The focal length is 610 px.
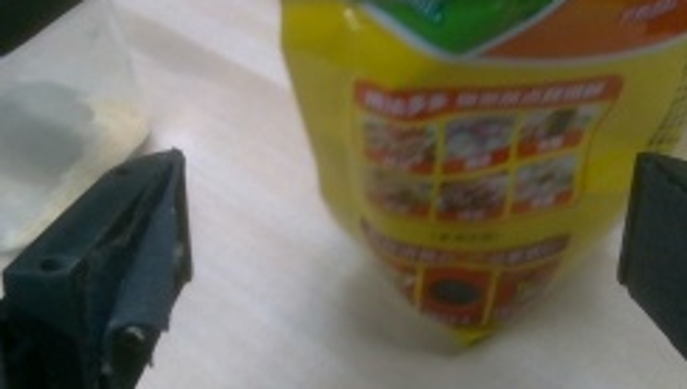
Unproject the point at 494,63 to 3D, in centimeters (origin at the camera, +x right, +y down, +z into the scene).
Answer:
(2.5, -2.1, 9.8)

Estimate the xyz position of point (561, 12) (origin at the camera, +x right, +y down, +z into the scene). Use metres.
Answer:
(0.033, -0.028, 0.091)

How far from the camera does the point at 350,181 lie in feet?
0.45

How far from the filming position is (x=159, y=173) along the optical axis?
9.1 centimetres

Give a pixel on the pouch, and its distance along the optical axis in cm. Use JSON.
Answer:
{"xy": [513, 60], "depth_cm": 9.8}

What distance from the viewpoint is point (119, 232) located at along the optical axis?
0.08 m

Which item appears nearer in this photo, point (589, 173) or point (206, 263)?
point (589, 173)

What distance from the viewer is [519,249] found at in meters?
0.14

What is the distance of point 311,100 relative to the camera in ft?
0.40

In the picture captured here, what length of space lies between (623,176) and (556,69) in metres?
0.05

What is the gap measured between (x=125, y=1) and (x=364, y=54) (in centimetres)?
22.0

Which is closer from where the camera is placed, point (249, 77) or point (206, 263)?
point (206, 263)

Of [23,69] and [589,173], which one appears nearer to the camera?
[589,173]

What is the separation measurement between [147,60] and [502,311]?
177 millimetres

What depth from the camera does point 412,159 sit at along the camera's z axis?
0.387ft

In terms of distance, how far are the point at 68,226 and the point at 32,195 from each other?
13.2cm

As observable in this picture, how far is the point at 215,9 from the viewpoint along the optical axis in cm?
27.6

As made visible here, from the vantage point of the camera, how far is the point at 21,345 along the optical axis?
0.07m
